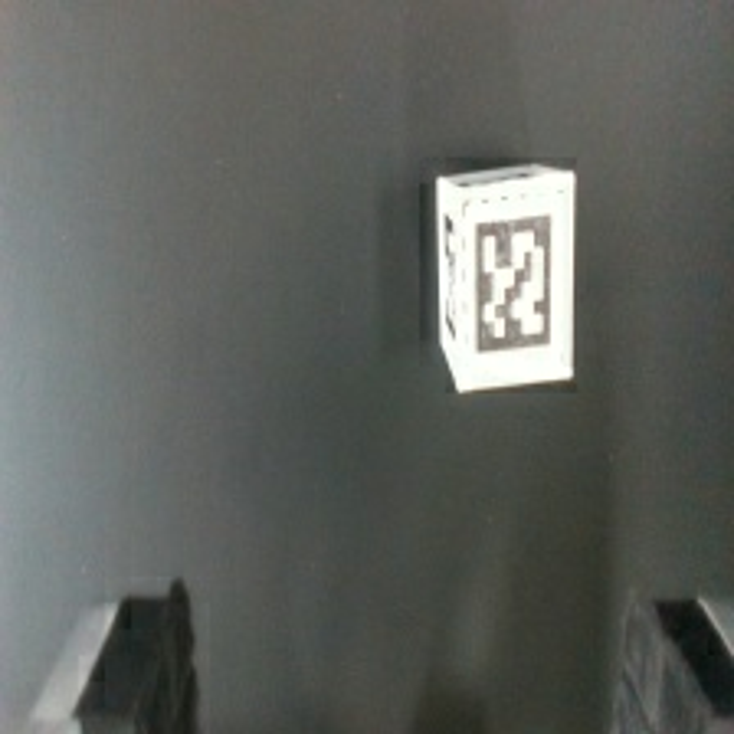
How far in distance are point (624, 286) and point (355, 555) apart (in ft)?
0.333

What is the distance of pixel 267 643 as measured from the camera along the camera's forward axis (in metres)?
0.182

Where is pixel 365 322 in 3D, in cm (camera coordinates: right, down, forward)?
(-0.2, -0.7, 16.8)

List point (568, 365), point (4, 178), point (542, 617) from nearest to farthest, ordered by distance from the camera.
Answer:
point (568, 365) → point (4, 178) → point (542, 617)

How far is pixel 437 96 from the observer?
15.9cm

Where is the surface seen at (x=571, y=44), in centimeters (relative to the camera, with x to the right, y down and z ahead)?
(6.0, -5.4, 15.7)

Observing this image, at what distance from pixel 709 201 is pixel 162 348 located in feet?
0.580

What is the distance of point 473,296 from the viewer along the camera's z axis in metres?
0.137

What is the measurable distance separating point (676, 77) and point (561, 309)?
64 mm

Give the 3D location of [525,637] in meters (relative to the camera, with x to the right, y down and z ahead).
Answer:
(0.054, 0.055, 0.184)

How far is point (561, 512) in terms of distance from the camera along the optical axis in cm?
17.8

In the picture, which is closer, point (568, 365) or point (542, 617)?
point (568, 365)

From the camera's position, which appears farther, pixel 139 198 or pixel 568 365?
pixel 139 198

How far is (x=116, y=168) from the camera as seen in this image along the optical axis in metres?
0.160

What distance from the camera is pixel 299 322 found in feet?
0.549

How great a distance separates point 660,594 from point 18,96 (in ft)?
0.751

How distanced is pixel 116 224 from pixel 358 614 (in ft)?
0.352

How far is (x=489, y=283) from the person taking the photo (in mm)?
136

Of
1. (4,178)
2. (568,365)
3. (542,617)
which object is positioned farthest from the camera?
(542,617)

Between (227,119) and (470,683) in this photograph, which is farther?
(470,683)

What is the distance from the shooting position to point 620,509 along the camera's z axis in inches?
7.00

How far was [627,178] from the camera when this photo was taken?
0.163m

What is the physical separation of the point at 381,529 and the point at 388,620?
20mm
